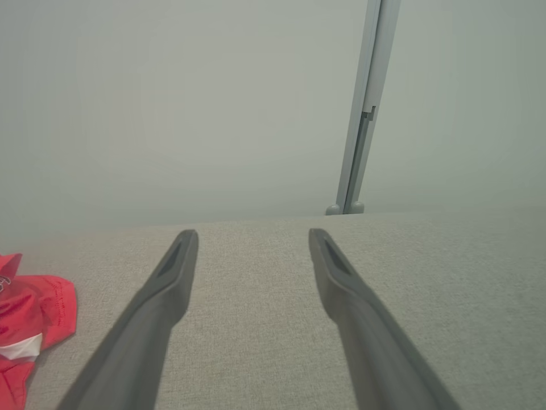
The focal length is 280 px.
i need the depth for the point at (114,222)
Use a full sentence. The depth of the point at (114,222) is 690 mm.
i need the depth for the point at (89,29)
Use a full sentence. The depth of the point at (89,29) is 513 mm.
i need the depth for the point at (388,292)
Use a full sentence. The depth of the point at (388,292) is 314 mm.
